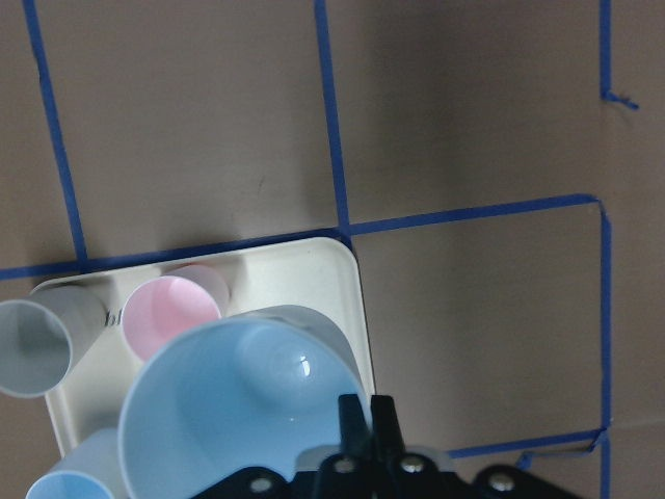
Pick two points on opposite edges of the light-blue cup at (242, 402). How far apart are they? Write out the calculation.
Physical span ~ 7.6 cm
Opposite edges: (120, 433), (358, 374)
Apparent span = sqrt((358 - 120)**2 + (433 - 374)**2) = 245 px
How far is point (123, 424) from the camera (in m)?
0.149
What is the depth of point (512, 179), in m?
0.453
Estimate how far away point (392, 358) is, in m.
0.470
